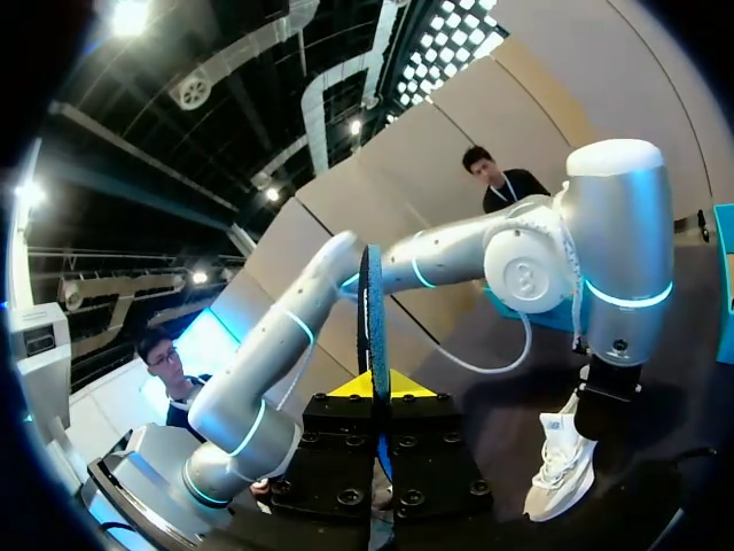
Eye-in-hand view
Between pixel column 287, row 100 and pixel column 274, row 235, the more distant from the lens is pixel column 287, row 100.
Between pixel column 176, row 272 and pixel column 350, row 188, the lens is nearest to pixel column 350, row 188.
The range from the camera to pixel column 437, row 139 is 1.72 m.
